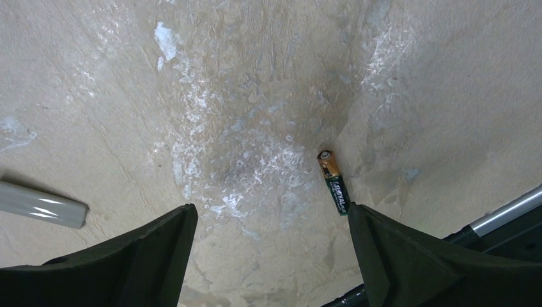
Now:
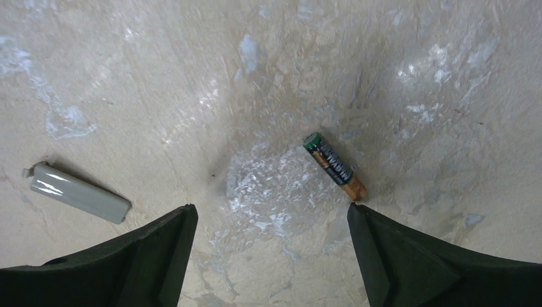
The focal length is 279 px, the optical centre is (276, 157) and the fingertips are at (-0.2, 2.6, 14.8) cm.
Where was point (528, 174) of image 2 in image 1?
[450, 122]
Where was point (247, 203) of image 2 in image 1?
[197, 189]
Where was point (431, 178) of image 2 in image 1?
[363, 139]
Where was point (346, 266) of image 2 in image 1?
[306, 238]
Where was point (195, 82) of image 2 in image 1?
[122, 76]
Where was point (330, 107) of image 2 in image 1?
[253, 82]
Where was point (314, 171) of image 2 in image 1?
[252, 148]
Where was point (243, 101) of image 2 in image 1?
[170, 88]
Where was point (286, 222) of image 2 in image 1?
[239, 203]
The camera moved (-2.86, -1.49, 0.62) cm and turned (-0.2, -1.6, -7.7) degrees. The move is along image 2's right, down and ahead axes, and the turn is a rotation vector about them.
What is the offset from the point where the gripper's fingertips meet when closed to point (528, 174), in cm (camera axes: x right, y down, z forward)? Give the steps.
Match in image 1: (450, 122)
Lens distortion: small
With the camera's turn undone = (450, 122) rotated by (0.2, 1.6, 7.7) degrees = (464, 145)
Parallax in x = 464 − 528 = -64 px
Pixels from centre = 464 − 276 = 188 px
Depth = (focal length × move right − pixels from centre × move ahead) ÷ parallax = (279 × (-2.86) − 188 × 0.62) ÷ (-64) = (-797.94 − 116.56) ÷ (-64) = -914.5 ÷ (-64) = 14.3 cm
Right of the camera ≈ 13.2 cm
Down from the camera ≈ 0.9 cm
From the fingertips = (right, down, depth) − fingertips = (13.2, 0.9, 14.3) − (-0.2, 2.6, 14.8) = (13.4, -1.7, -0.5) cm
If I closed now, would that point be between the fingertips? no
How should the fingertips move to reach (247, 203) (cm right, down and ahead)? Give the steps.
Match in image 1: (197, 189)
Lens distortion: small
With the camera's turn undone = (197, 189) rotated by (0.2, 1.6, 7.7) degrees = (202, 178)
Parallax in x = 202 − 247 = -45 px
Pixels from centre = 202 − 276 = -74 px
Depth = (focal length × move right − pixels from centre × move ahead) ÷ parallax = (279 × (-2.86) − (-74) × 0.62) ÷ (-45) = (-797.94 − (-45.88)) ÷ (-45) = -752.06 ÷ (-45) = 16.7 cm
Right of the camera = (x − centre x) × depth ÷ focal length = (247 − 276) × 16.7 ÷ 279 = -1.7 cm
Down from the camera = (y − centre y) × depth ÷ focal length = (203 − 157) × 16.7 ÷ 279 = 2.8 cm
From the fingertips = (right, down, depth) − fingertips = (-1.7, 2.8, 16.7) − (-0.2, 2.6, 14.8) = (-1.5, 0.2, 1.9) cm
If I closed now, would that point be between the fingertips? maybe
